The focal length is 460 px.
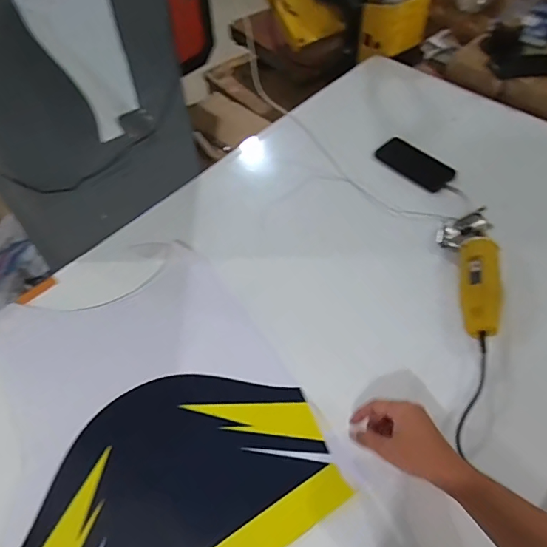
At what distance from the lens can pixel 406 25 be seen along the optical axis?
1.239 metres

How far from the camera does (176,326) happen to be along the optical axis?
77.1cm

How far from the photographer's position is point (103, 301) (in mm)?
768

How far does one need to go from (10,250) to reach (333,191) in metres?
1.094

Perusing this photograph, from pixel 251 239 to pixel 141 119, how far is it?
292 millimetres

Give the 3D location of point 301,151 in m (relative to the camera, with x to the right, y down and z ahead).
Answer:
(0.058, -0.251, 0.944)

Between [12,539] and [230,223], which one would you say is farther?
[230,223]

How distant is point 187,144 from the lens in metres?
0.891

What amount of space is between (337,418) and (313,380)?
95 millimetres

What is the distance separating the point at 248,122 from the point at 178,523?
109.2cm

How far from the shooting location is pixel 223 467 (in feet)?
2.098

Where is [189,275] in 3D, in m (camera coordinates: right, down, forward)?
(-0.146, 0.003, 0.800)

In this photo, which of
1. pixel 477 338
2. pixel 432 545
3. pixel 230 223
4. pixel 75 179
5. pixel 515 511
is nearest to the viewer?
pixel 515 511

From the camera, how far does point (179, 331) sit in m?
0.771

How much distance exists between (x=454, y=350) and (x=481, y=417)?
0.338 ft

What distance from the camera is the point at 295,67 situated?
1.387 m

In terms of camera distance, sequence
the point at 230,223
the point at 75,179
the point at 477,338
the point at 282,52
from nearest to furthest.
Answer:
the point at 477,338 → the point at 75,179 → the point at 230,223 → the point at 282,52

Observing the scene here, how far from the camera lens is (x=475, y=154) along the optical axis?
1.122 m

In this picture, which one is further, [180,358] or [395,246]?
[395,246]

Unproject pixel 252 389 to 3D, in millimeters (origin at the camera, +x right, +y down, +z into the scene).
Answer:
(-32, 177, 700)

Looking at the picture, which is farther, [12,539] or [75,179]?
[75,179]

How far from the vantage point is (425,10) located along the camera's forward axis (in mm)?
1216

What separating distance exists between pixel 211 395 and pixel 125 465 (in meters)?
0.149
